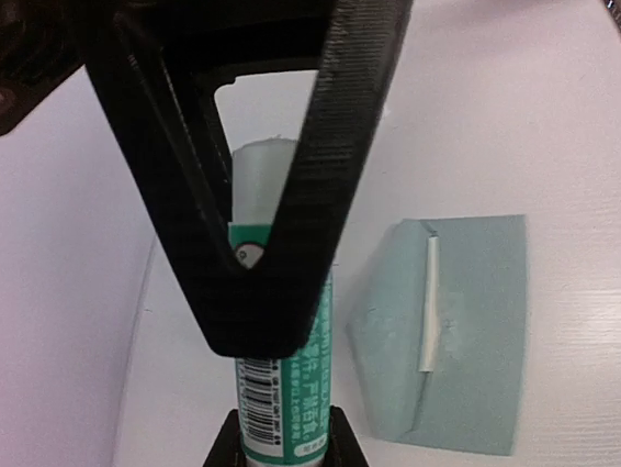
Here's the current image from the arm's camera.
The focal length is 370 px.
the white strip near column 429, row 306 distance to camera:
13.4 inches.
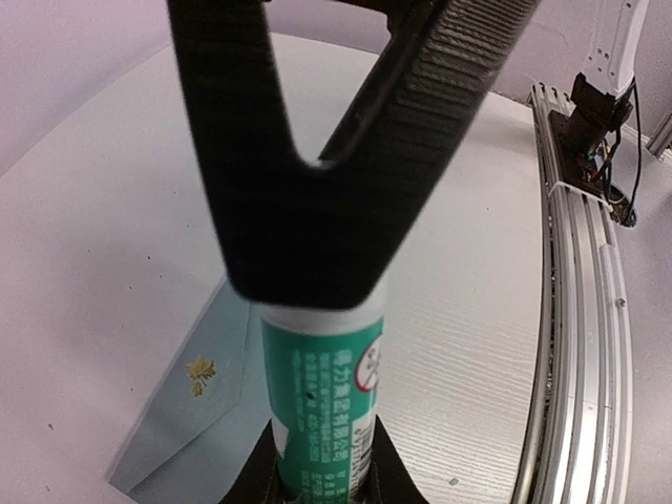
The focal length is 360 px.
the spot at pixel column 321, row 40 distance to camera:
26.3 inches.
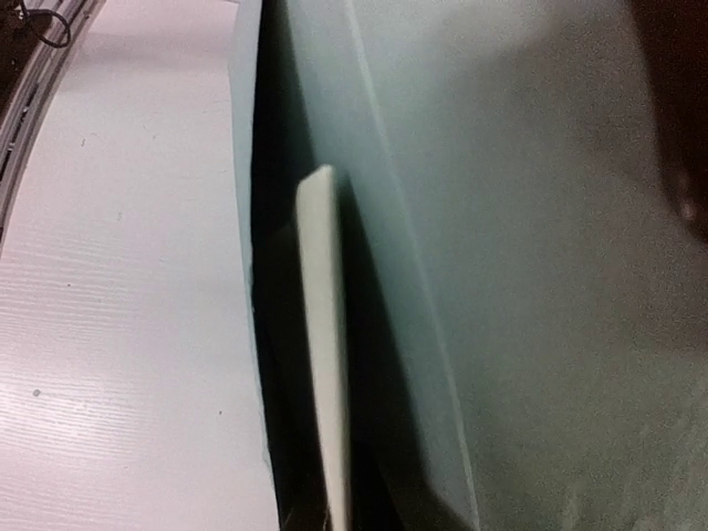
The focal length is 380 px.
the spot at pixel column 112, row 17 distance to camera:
13.3 inches.
